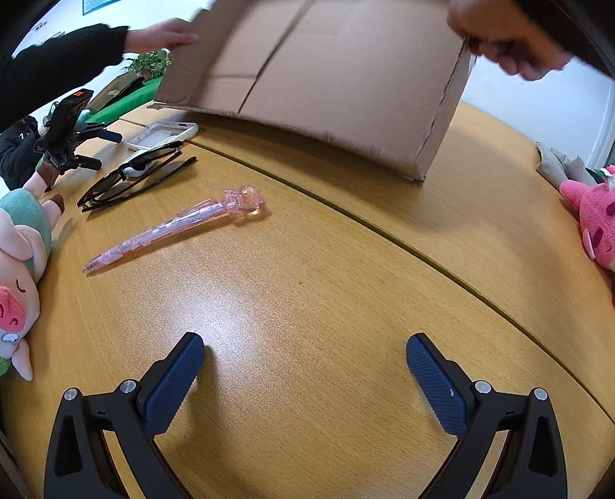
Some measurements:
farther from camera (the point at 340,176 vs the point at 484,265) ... The point at 340,176
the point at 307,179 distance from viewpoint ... 19.4 centimetres
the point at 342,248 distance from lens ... 14.8 centimetres
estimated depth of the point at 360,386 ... 9.6 centimetres
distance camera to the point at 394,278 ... 13.3 centimetres
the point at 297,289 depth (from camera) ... 13.0 centimetres
